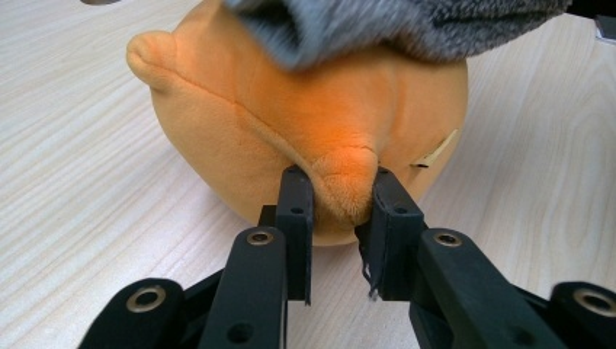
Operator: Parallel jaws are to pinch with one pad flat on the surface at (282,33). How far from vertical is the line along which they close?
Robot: About 53 degrees
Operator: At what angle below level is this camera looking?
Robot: About 52 degrees
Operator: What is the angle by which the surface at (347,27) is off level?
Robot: About 70 degrees
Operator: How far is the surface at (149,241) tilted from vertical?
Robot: About 90 degrees
